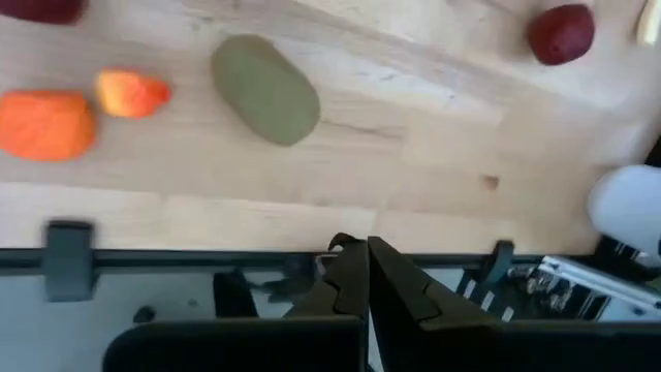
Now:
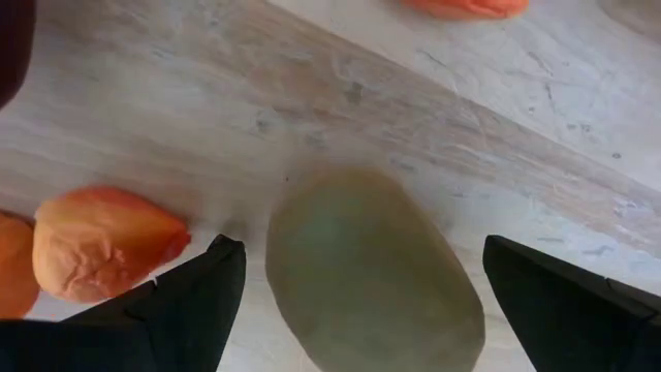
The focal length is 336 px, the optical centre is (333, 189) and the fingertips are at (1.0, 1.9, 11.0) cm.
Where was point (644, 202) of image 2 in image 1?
[399, 47]
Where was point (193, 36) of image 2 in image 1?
out of view
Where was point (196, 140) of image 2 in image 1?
[161, 38]
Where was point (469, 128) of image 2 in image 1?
[298, 15]
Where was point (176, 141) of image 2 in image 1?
[150, 39]
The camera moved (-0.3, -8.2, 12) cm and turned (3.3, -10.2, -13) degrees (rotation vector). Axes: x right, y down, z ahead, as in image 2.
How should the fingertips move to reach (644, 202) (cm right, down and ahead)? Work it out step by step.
Match in image 1: (399, 47)
Lens distortion: small
Corrected for the turn = (399, 47) rotated by (-3.3, 10.2, 13) degrees = (491, 87)
Shift in x = 491 − 644 = -153 px
Pixels from centre = 491 − 333 = 158 px
Depth = (focal length × move right − pixels from centre × move ahead) ÷ shift = (336 × (-0.3) − 158 × 12) ÷ (-153) = (-100.8 − 1896) ÷ (-153) = -1996.8 ÷ (-153) = 13.1 cm
Right of the camera ≈ 12.4 cm
Down from the camera ≈ 0.5 cm
From the fingertips = (right, down, depth) − fingertips = (12.4, 0.5, 13.1) − (1.0, 1.9, 11.0) = (11.4, -1.4, 2.1) cm
Would the fingertips close on that exact spot? no
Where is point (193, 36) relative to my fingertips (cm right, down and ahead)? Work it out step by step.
Match in image 1: out of view, so can't triangulate
Depth by eye ≈ 9.3 cm
Right of the camera = (x − centre x) × depth ÷ focal length = (193 − 333) × 9.3 ÷ 336 = -3.9 cm
Down from the camera = (y − centre y) × depth ÷ focal length = (36 − 189) × 9.3 ÷ 336 = -4.2 cm
From the fingertips = (right, down, depth) − fingertips = (-3.9, -4.2, 9.3) − (1.0, 1.9, 11.0) = (-4.9, -6.1, -1.7) cm
Would the fingertips close on that exact spot? no
